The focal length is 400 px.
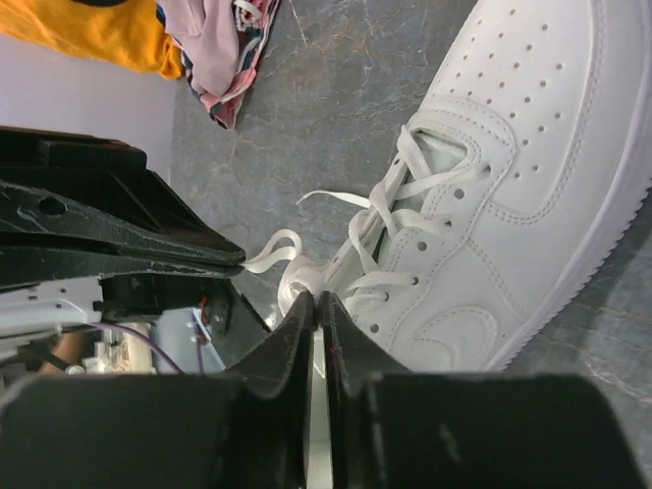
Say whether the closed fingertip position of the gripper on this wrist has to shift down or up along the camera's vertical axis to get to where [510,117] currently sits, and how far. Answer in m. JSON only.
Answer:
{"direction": "up", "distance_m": 0.069}

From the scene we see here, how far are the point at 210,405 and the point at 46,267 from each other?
6.88 inches

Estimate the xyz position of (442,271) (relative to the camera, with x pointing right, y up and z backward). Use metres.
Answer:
(0.049, -0.011, -0.165)

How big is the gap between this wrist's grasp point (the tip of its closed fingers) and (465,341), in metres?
0.07

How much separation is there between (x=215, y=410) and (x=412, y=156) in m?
0.15

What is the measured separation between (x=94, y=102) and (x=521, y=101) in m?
0.73

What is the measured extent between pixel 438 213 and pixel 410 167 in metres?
0.02

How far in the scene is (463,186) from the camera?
6.25 inches

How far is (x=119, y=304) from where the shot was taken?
0.48 m

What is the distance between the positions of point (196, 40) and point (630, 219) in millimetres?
470

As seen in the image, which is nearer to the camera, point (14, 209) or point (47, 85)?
point (14, 209)

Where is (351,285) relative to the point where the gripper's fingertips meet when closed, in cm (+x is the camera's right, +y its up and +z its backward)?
(1.4, 0.3, -2.2)

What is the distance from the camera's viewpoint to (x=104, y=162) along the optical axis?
200mm

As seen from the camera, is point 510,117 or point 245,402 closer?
point 245,402

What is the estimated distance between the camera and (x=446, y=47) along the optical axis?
241 millimetres

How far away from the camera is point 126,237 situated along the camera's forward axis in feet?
0.57

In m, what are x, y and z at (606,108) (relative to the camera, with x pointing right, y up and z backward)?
(0.103, 0.050, -0.143)

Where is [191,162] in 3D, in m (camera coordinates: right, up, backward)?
(-0.213, 0.133, -0.635)

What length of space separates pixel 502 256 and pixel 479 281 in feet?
0.05

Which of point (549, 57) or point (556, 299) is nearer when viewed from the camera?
point (549, 57)

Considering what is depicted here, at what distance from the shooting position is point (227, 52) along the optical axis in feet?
1.41

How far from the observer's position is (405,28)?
26.6 centimetres

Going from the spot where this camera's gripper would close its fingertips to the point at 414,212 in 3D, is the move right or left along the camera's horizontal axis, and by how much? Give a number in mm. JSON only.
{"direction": "right", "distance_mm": 39}

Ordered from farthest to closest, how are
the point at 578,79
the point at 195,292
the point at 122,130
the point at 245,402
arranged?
the point at 122,130 > the point at 195,292 > the point at 578,79 > the point at 245,402

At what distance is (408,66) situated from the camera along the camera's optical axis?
266 millimetres

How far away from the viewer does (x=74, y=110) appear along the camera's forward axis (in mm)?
667

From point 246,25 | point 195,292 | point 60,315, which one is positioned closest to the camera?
point 246,25
